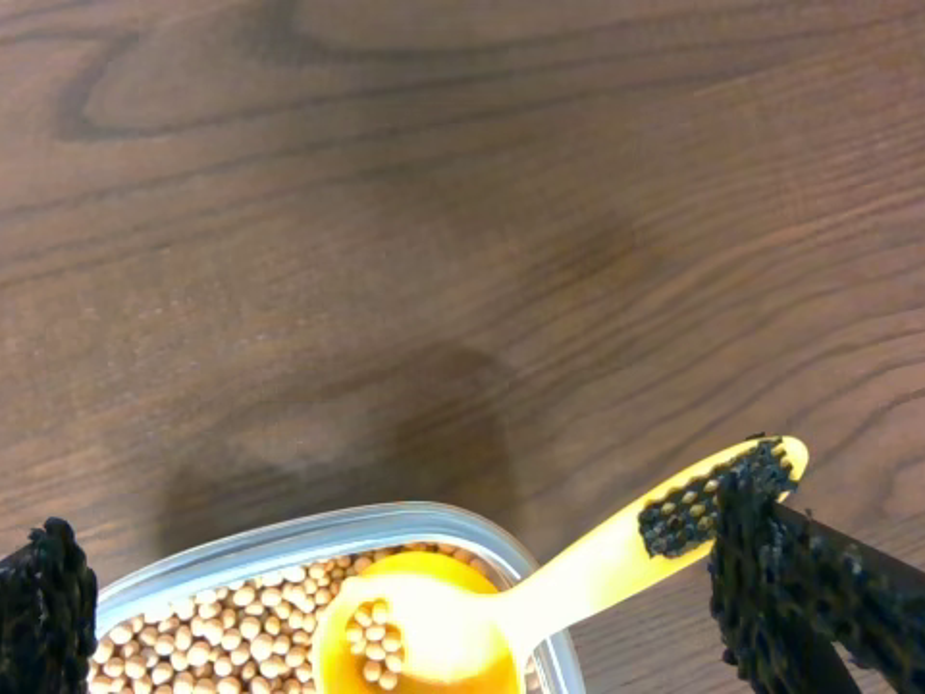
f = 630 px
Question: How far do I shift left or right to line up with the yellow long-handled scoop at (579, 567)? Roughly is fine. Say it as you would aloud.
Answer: Two inches right

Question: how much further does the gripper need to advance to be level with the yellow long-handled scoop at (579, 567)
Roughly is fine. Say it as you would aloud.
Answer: Two inches

